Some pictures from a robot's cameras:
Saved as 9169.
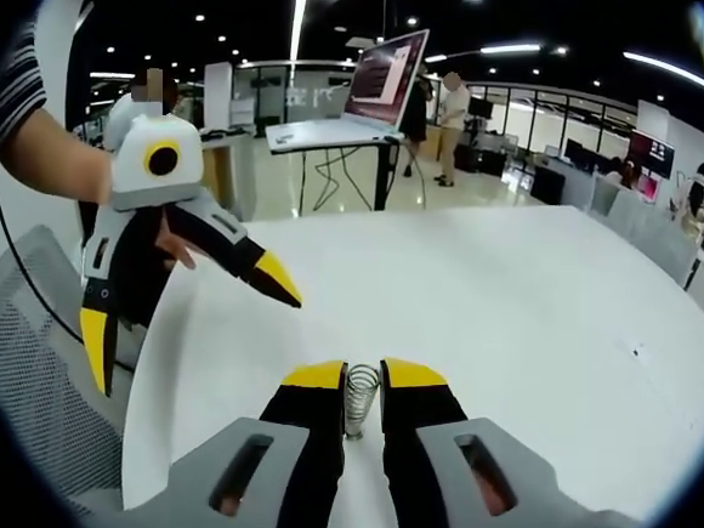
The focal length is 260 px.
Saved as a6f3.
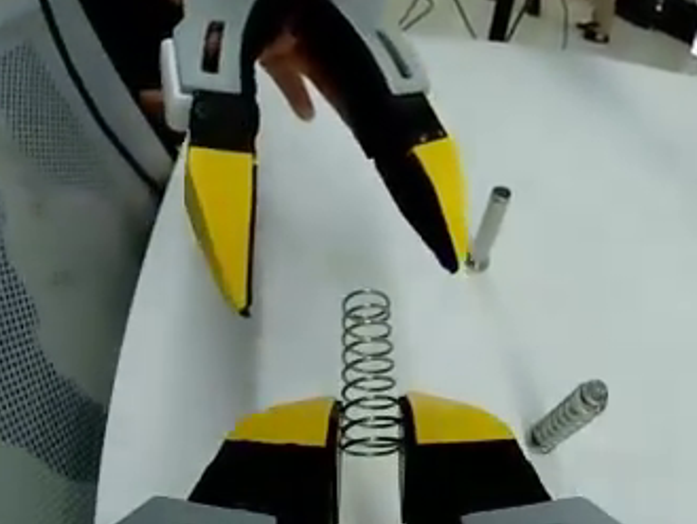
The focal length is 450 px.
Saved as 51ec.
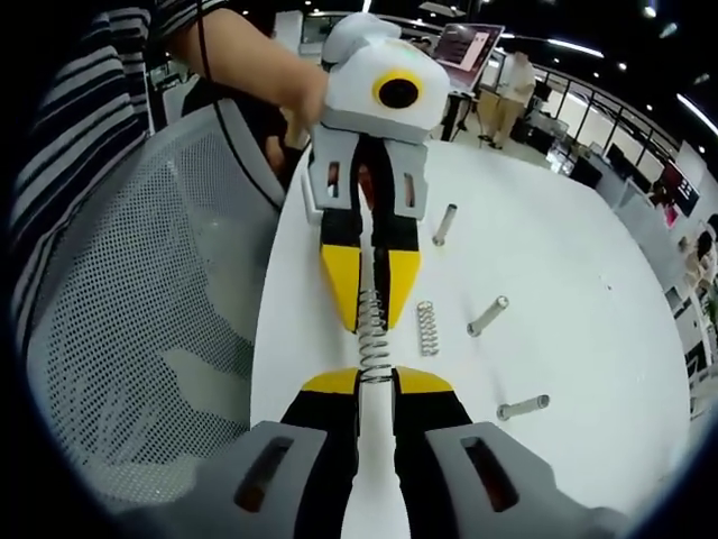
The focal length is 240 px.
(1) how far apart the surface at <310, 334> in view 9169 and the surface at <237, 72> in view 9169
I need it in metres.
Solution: roughly 5.82 metres
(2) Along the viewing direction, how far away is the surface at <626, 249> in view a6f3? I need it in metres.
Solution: roughly 0.29 metres
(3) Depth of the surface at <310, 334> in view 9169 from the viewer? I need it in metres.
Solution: roughly 0.25 metres
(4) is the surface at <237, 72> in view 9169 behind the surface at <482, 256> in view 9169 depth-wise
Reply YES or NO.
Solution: YES
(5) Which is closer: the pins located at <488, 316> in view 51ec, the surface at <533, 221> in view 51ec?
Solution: the pins located at <488, 316> in view 51ec
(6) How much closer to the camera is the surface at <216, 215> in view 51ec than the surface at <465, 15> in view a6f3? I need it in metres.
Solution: 2.39 metres
